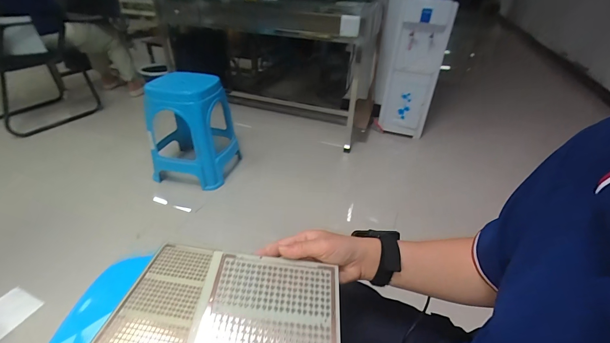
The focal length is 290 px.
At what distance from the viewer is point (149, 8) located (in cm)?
156.8

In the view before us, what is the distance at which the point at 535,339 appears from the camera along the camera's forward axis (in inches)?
8.74

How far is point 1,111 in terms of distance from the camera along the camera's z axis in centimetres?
154.9

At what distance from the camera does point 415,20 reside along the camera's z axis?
143.1 centimetres

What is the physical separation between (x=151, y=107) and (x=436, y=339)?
1201mm

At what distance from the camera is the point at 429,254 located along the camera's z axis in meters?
0.390

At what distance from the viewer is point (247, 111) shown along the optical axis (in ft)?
6.801

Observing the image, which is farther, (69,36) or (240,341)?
(69,36)

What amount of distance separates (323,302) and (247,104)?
72.40 inches

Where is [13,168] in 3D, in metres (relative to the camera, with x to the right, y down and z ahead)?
(-1.429, -0.013, 1.426)

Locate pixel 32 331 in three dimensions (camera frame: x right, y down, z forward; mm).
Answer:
(-788, 464, 844)

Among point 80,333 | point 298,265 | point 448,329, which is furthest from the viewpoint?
point 448,329

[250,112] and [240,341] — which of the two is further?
[250,112]

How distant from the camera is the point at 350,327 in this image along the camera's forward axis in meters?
0.461

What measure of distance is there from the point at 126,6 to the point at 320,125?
50.57 inches

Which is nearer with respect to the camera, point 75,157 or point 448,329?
point 448,329

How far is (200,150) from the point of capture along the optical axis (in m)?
1.292

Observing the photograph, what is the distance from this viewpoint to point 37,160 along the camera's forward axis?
4.669 ft

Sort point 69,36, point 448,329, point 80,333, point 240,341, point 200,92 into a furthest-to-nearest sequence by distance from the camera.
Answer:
point 69,36 > point 200,92 > point 448,329 > point 80,333 > point 240,341

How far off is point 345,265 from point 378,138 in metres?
1.493

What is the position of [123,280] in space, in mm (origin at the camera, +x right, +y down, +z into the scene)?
(-290, 174, 465)

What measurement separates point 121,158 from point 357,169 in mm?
1306

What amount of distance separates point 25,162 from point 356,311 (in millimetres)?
1757
